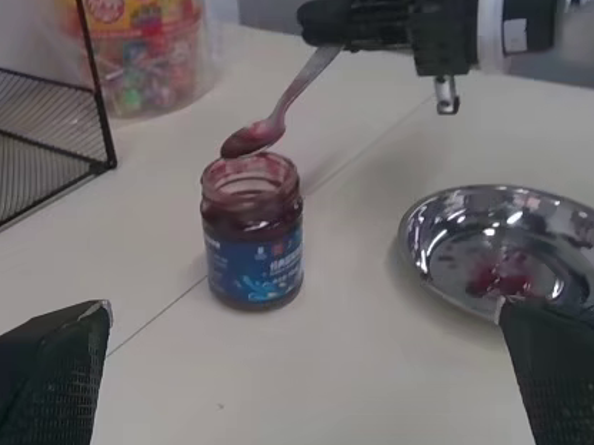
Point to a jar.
[253, 231]

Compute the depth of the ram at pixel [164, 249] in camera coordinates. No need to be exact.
No ram in view, so I can't say.

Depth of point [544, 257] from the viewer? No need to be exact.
Approximately 36 centimetres.

